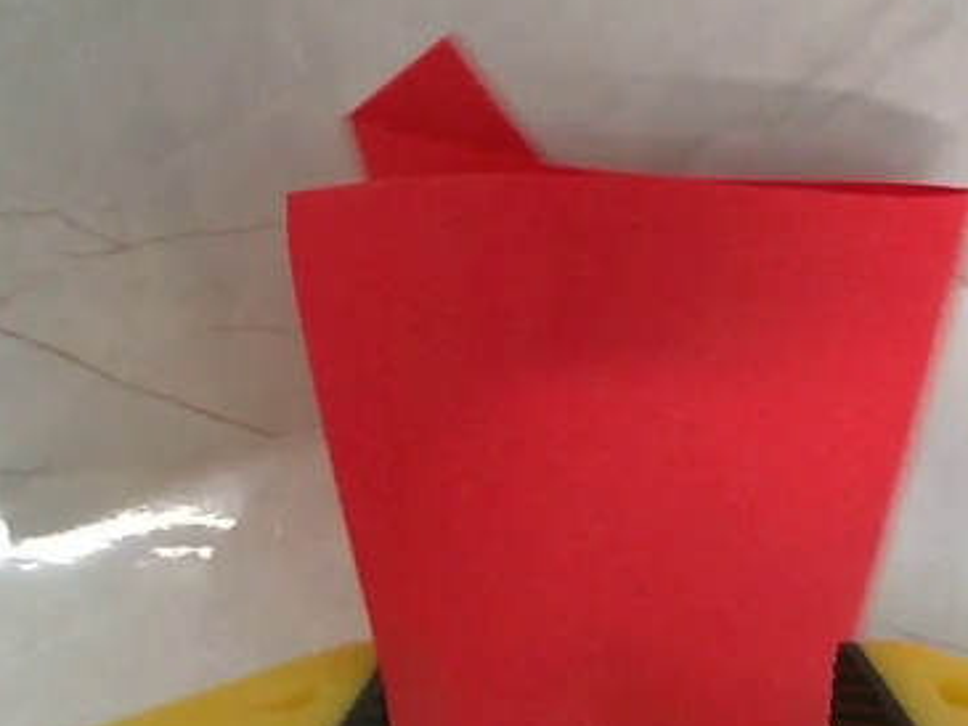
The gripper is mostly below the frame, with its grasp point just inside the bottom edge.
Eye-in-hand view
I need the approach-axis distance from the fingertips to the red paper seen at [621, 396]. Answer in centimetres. 4.1
